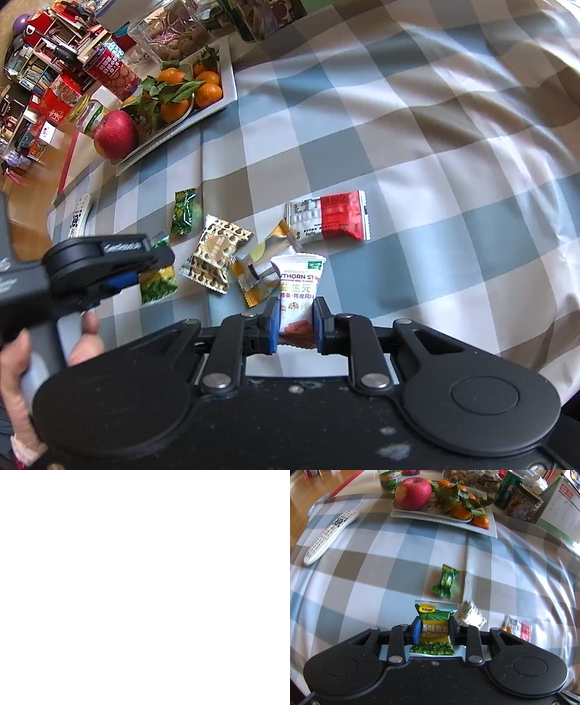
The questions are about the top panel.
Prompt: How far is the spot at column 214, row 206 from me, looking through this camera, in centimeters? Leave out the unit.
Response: 29.0

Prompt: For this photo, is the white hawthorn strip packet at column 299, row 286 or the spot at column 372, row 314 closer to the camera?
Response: white hawthorn strip packet at column 299, row 286

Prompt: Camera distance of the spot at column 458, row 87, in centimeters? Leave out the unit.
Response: 23.1

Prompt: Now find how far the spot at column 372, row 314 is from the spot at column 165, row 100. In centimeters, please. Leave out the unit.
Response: 35.1

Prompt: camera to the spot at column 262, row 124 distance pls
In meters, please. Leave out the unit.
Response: 0.306

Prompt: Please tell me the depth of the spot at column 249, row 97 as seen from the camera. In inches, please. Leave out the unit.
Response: 13.0

